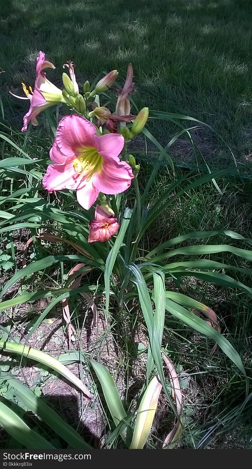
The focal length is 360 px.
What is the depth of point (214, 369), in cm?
64.9
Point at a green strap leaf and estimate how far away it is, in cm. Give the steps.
Location: (114, 255)
Opposite edges: (106, 314), (127, 208)
Apparent size = sqrt((127 - 106)**2 + (314 - 208)**2) = 108 px
Actual size ~ 16.3 cm
Distance = focal length * actual size / apparent size = 360 * 16.3 / 108 = 54.3 cm
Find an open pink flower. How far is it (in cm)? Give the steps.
Location: (86, 162)
Opposite edges: (56, 134), (119, 193)
Apparent size = sqrt((119 - 56)**2 + (193 - 134)**2) = 86 px
Actual size ~ 11.4 cm
Distance = focal length * actual size / apparent size = 360 * 11.4 / 86 = 47.7 cm
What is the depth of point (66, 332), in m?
0.717
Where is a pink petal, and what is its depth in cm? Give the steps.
Location: (75, 134)
Opposite edges: (55, 137), (95, 132)
Apparent size = sqrt((95 - 55)**2 + (137 - 132)**2) = 40 px
Actual size ~ 5.2 cm
Distance = focal length * actual size / apparent size = 360 * 5.2 / 40 = 46.8 cm
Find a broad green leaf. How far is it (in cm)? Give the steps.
Location: (151, 326)
Opposite edges: (135, 265), (176, 416)
Apparent size = sqrt((176 - 135)**2 + (416 - 265)**2) = 156 px
Actual size ~ 22.1 cm
Distance = focal length * actual size / apparent size = 360 * 22.1 / 156 = 51.0 cm
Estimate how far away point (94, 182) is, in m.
0.486
